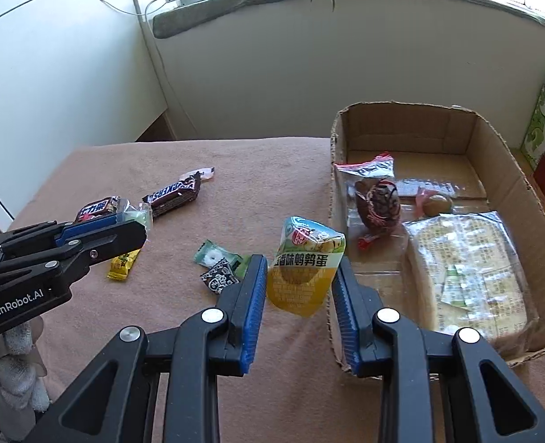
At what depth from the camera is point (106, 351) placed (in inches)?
2.40

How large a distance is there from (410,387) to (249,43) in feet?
2.43

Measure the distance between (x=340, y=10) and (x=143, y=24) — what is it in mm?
580

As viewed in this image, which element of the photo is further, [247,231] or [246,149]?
[246,149]

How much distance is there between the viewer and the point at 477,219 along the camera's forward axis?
16.7cm

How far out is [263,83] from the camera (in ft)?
2.22

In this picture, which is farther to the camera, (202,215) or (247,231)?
(202,215)

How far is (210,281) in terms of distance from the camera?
0.23 meters

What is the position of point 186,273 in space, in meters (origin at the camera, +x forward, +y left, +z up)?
(0.247, 0.081, -0.050)

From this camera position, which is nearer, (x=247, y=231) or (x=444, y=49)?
(x=247, y=231)

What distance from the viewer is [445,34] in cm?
43.9

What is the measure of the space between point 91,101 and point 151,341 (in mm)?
714

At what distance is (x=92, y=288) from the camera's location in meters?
0.25

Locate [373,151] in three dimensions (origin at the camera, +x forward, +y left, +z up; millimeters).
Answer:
(296, -117, 80)

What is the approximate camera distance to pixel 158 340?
0.07 meters

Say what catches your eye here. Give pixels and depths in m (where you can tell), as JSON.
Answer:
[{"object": "yellow quail-egg packet", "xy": [306, 265], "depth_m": 0.105}, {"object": "red-sealed dark snack", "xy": [377, 198], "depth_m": 0.197}, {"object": "green mint packet", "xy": [217, 256], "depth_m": 0.248}, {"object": "large clear-wrapped cake", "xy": [469, 265]}, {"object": "cardboard box", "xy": [535, 203]}]

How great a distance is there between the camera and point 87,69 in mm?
496

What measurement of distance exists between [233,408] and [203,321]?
132 millimetres
